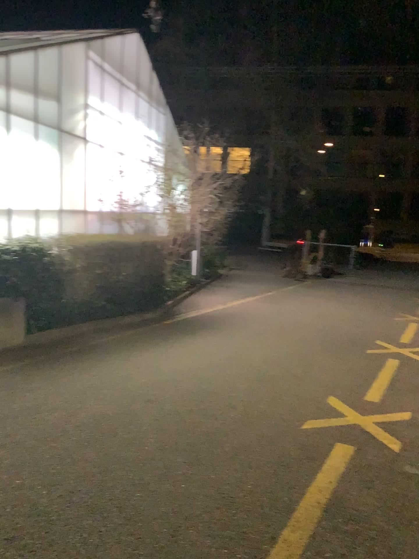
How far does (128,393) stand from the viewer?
185 inches

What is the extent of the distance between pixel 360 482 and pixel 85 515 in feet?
6.02

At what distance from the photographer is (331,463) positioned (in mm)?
3441

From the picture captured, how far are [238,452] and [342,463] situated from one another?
78 cm

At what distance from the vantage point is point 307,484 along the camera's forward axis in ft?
10.3

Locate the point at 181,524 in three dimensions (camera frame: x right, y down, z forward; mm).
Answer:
(-160, 1457, 2693)

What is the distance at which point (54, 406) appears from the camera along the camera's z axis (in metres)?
4.28

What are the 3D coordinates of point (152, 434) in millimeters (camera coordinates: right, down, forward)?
(-462, 1331, 3828)

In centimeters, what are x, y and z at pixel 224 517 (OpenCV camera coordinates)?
(10, 146, 277)

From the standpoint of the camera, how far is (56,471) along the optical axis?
318cm

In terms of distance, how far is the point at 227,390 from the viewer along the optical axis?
484 cm

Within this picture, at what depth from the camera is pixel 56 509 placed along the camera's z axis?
9.12 feet

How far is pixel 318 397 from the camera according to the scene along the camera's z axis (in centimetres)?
466

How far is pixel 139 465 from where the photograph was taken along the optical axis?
3.33 metres
